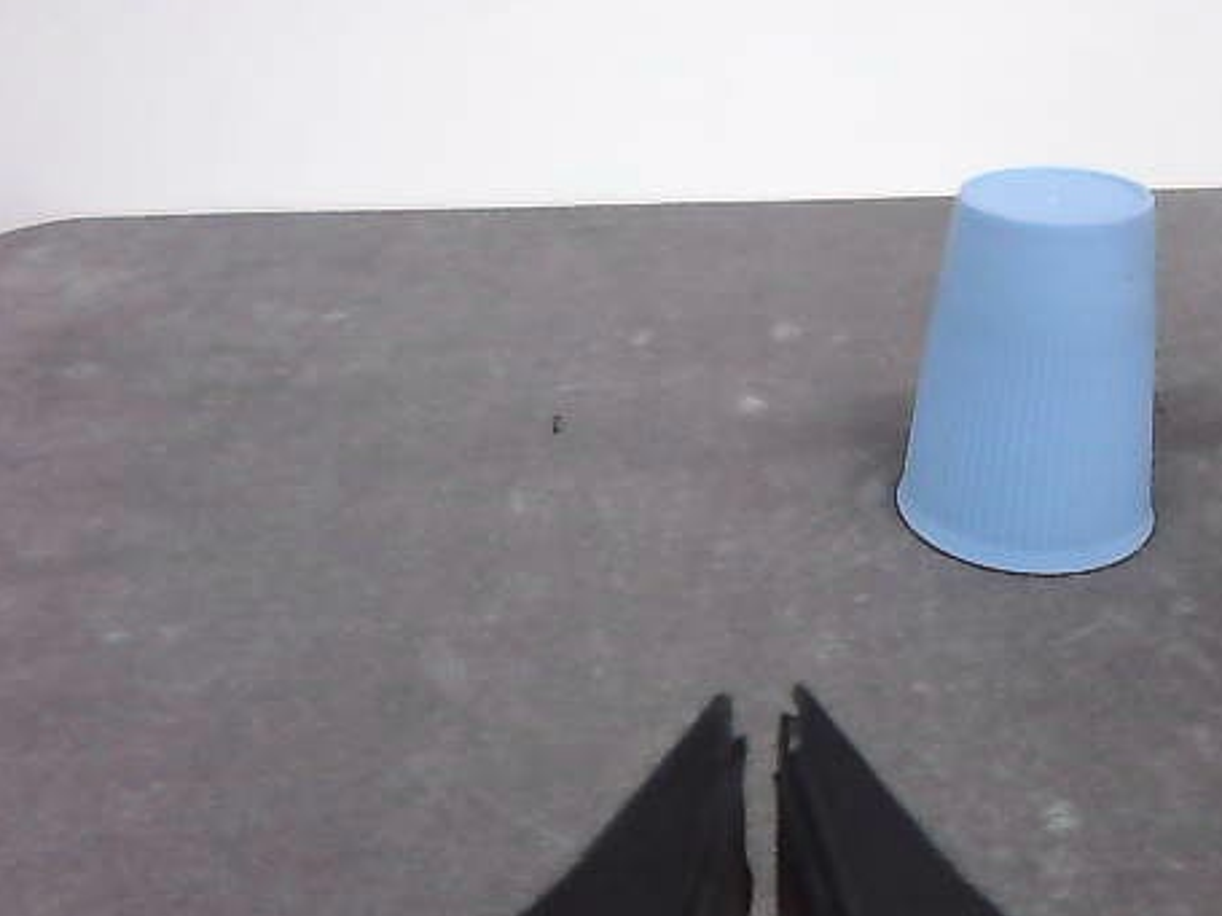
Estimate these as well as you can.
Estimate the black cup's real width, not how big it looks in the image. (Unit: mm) black cup not visible
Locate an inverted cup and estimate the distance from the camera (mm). (1032, 372), 358 mm
